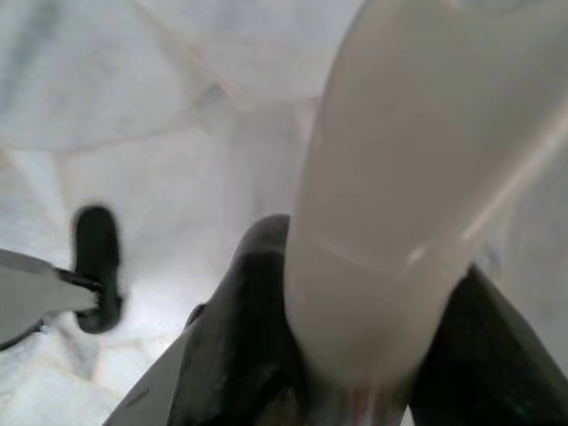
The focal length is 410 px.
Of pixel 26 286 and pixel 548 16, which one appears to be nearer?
pixel 548 16

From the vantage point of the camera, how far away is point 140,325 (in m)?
0.618

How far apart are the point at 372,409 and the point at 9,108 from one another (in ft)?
2.381

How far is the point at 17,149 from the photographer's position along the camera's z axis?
0.615m

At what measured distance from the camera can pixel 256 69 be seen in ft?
2.005

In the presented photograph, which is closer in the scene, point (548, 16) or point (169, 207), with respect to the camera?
point (548, 16)

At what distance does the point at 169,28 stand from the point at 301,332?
2.125ft

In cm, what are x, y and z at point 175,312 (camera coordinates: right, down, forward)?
(-16.4, 15.0, 61.6)

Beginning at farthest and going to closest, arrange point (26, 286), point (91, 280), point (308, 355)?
point (91, 280) > point (26, 286) > point (308, 355)

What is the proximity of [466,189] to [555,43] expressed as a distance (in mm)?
102

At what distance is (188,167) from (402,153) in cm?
53.9

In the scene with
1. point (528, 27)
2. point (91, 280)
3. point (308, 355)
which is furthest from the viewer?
point (91, 280)

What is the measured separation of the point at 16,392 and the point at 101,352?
0.491 ft

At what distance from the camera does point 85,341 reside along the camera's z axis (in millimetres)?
622

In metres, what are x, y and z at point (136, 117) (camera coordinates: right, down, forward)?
(-0.224, -0.146, 0.613)

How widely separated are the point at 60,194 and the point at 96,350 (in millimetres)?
244

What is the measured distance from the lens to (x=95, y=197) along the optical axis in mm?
614

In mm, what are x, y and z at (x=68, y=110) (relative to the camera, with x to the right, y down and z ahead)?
(-330, -157, 613)

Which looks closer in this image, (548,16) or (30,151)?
(548,16)

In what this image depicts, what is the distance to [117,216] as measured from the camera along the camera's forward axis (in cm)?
61.8

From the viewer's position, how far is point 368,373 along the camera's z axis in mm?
64

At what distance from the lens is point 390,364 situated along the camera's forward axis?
0.065 m

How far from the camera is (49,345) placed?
0.625 m
